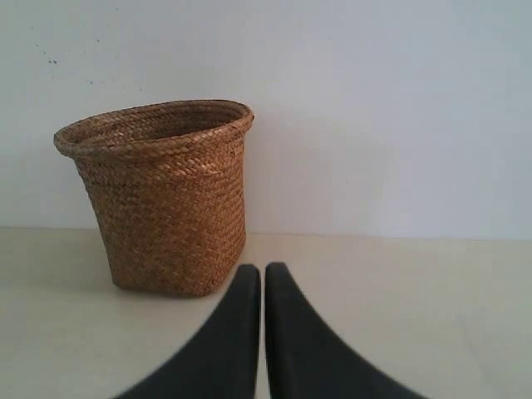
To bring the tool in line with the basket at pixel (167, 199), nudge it left.
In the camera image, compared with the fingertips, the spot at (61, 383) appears lower.
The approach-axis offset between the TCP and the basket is 337 millimetres.
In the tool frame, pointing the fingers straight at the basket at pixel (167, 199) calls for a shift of 108 millimetres to the left and 114 millimetres down.
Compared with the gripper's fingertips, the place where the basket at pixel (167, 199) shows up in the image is higher.
